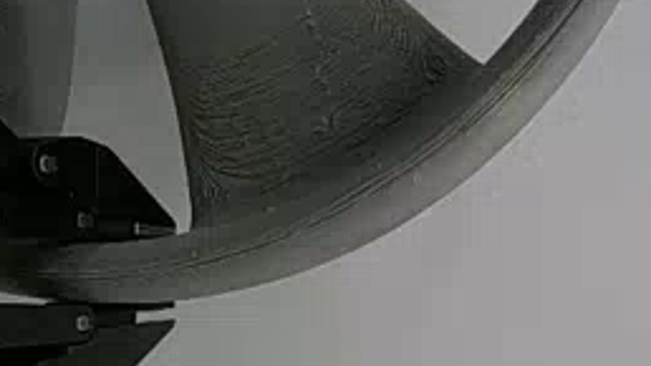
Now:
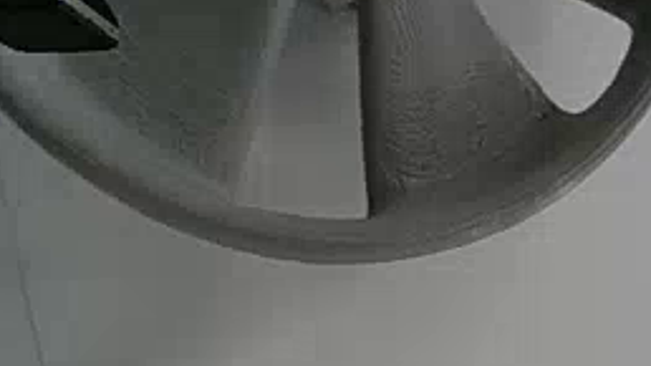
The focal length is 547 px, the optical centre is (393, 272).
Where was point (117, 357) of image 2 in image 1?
out of view
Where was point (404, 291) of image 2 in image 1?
[302, 320]
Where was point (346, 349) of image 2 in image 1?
out of view
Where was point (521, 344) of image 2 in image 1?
out of view
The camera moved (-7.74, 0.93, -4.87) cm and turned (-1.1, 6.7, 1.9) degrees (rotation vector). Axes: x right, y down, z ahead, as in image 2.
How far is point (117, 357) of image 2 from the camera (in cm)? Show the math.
Same point in image 1: out of view, so can't triangulate
Depth by eye ≈ 28.9 cm
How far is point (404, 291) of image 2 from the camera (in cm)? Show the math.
Same point in image 1: (302, 320)
Lens distortion: small
With the camera's turn undone = (302, 320) rotated by (1.1, -6.7, -1.9) degrees = (236, 315)
Parallax in x = 236 - 404 = -168 px
Pixels from centre = 236 - 393 = -157 px
Depth = (focal length · move right - pixels from centre · move ahead) / parallax = (547 · (-7.74) - (-157) · (-4.87)) / (-168) = (-4233.78 - 764.59) / (-168) = -4998.37 / (-168) = 29.8 cm
